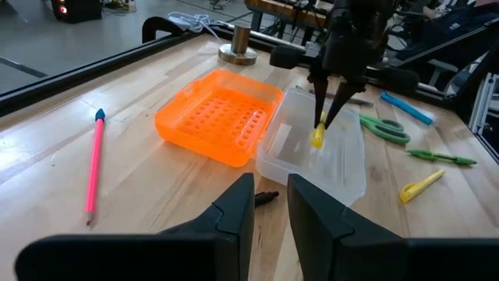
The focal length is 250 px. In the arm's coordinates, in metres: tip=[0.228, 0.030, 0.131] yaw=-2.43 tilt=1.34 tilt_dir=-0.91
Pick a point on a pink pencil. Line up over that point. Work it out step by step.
Pink pencil: at (94, 163)
Going straight down, the gripper lands: below the picture
Error right in the picture ≈ -0.157 m
Error up in the picture ≈ 0.130 m
Picture right, in the arm's axes = (cos(yaw), sin(yaw)) = (cos(-2.43), sin(-2.43)) = (-0.757, -0.653)
Picture up, in the arm's axes = (-sin(yaw), cos(yaw)) = (0.653, -0.757)
Move = error right × picture right + error up × picture up = -0.157 × (-0.757, -0.653) + 0.130 × (0.653, -0.757) = (0.204, 0.004) m
Target = tip + move = (0.228, 0.030) + (0.204, 0.004) = (0.432, 0.034) m
Length of the move = √(0.204² + 0.004²) = 0.204 m
Lined up to begin with (within 0.02 m)? 0.204 ≥ 0.02, so no
